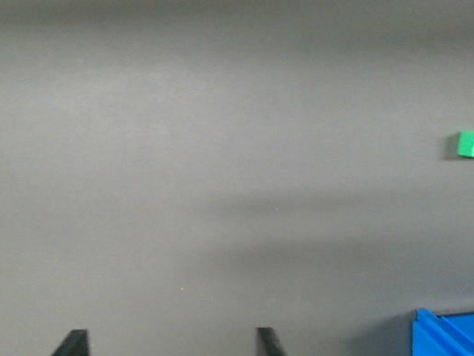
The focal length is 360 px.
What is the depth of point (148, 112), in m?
0.54
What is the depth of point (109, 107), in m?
0.54
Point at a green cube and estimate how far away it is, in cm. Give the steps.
Position in the image: (471, 141)
Endpoints: (471, 132), (471, 156)
Size in the image = 156 - 132 = 24 px
Physical size ≈ 3.6 cm
Distance from the camera = focal length × physical size / size in the image = 360 × 3.6 / 24 = 54.0 cm
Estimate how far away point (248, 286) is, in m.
0.61
